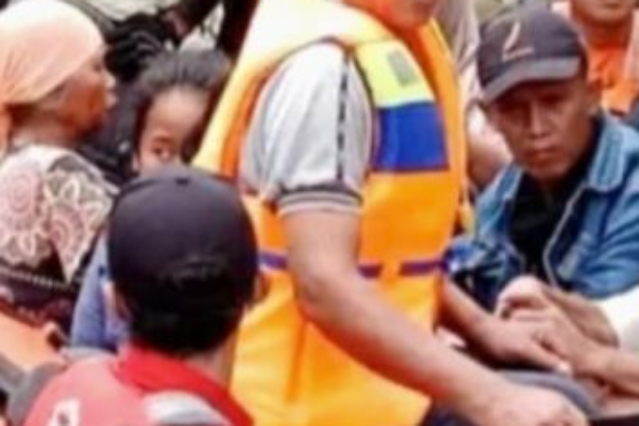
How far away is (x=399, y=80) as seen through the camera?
11.4ft

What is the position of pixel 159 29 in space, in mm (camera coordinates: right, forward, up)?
(-306, 5568, 351)

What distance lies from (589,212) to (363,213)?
1082 mm

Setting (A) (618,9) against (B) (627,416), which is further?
(A) (618,9)

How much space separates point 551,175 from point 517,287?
36 centimetres

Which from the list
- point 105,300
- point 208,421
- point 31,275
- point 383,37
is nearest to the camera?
point 208,421

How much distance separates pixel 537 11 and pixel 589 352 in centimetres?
66

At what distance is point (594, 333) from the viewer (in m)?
4.19

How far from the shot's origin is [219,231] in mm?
2841

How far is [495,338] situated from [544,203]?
577 millimetres

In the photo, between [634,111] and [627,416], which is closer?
[627,416]

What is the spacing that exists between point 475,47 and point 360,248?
4.57 feet

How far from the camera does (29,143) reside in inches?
193

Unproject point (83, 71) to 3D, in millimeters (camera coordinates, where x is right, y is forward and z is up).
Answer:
(-398, 4917, 239)

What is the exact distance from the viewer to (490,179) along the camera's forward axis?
503cm

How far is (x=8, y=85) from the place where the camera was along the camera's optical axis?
4893mm

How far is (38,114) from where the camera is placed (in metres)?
4.92

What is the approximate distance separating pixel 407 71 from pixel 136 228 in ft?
2.38

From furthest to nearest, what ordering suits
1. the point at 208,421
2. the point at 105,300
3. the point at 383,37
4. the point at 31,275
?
1. the point at 31,275
2. the point at 105,300
3. the point at 383,37
4. the point at 208,421

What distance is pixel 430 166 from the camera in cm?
353

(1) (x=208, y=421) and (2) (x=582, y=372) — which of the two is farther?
(2) (x=582, y=372)

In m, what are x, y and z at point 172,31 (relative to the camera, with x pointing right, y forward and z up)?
(-0.28, 5.57, 0.35)

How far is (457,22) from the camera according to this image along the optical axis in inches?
199
